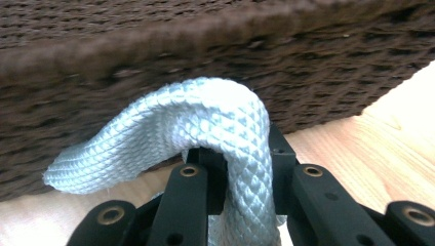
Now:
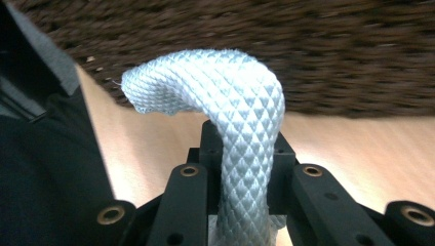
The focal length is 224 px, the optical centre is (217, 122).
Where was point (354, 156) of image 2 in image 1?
hidden
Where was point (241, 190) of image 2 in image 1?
moved
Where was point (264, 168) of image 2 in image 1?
moved
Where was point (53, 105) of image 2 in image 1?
out of view
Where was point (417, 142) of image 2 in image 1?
hidden
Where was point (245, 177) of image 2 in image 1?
moved
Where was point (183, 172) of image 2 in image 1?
on the gripper
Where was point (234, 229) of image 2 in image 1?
moved
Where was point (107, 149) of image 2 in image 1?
out of view
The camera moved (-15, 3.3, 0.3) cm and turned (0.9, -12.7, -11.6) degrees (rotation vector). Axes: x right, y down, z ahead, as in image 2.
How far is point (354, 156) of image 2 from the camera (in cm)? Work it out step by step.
In image 1: hidden, so can't triangulate
Depth by eye ≈ 15.9 cm
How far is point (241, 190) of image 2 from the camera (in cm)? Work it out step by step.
In image 1: it moved, so can't triangulate
Depth by eye ≈ 7.0 cm
